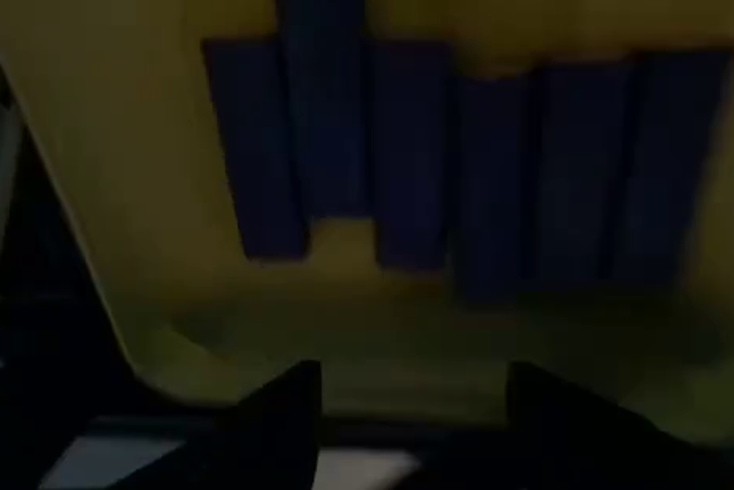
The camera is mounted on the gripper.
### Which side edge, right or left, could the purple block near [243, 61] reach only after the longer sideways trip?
right

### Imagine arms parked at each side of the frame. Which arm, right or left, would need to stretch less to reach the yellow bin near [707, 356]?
right

